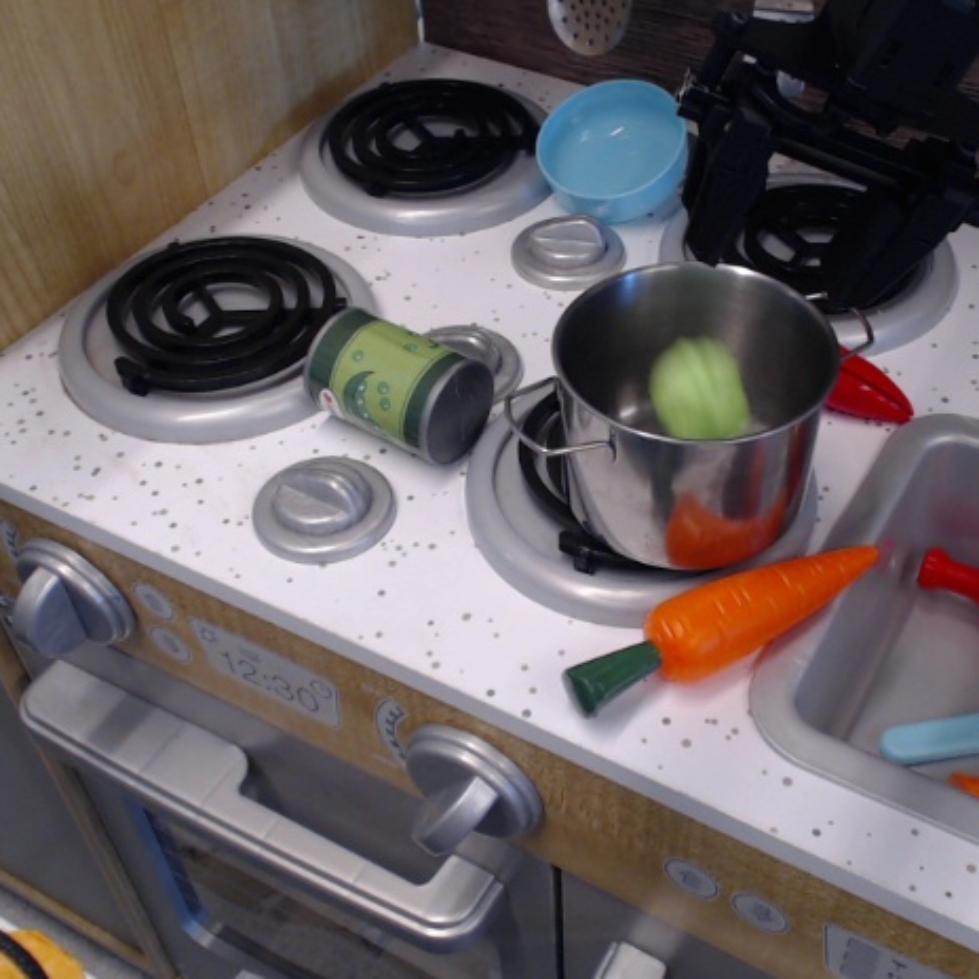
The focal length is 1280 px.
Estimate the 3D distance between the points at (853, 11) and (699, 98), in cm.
4.8
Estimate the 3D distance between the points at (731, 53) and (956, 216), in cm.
8.2
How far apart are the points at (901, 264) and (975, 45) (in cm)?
7.0
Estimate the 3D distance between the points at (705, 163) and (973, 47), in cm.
7.6
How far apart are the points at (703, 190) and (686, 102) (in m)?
0.03
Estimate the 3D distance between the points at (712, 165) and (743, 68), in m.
0.03
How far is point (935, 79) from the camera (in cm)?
34.0
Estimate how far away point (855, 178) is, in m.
0.37
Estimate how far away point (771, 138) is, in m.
0.35
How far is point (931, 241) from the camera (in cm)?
37.6
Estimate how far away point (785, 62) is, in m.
0.34
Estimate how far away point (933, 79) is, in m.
0.34
